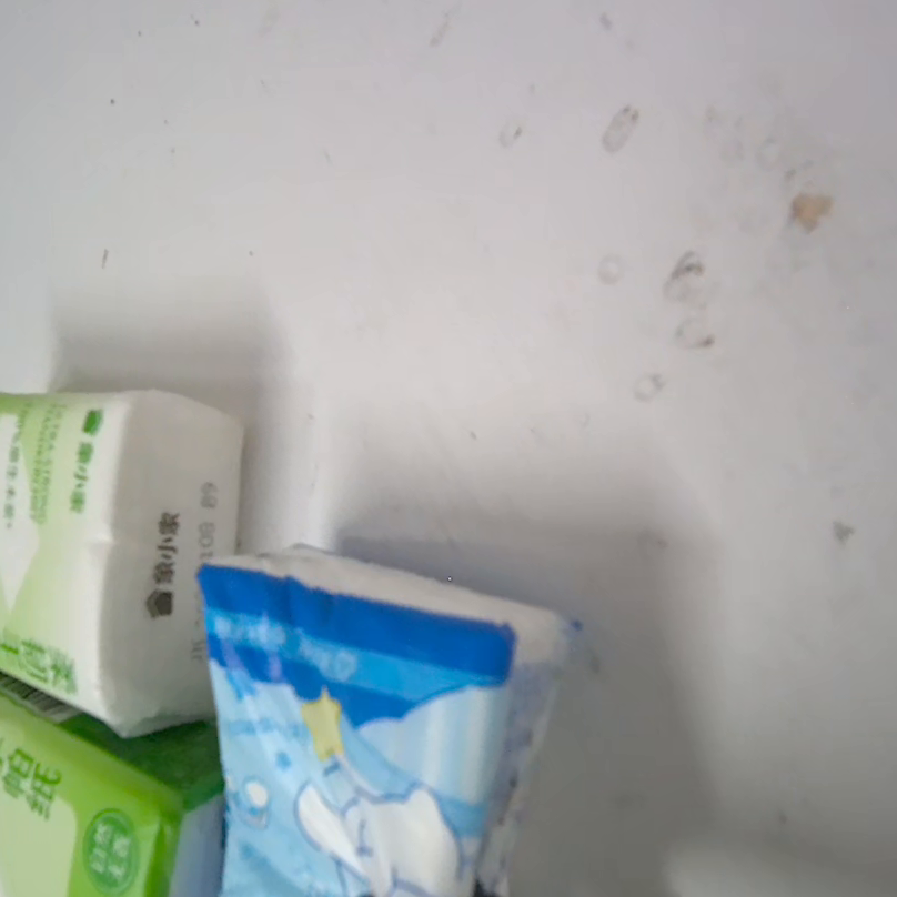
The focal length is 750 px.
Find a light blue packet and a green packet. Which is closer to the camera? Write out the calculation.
Light blue packet: pixel (380, 674), depth ≈ 8.3 cm
Green packet: pixel (69, 517), depth ≈ 12.3 cm
Compare the depths: 8.3 < 12.3
Closer to the camera: light blue packet
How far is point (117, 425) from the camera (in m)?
0.118
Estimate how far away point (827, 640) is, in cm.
8.5
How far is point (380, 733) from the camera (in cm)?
8.3
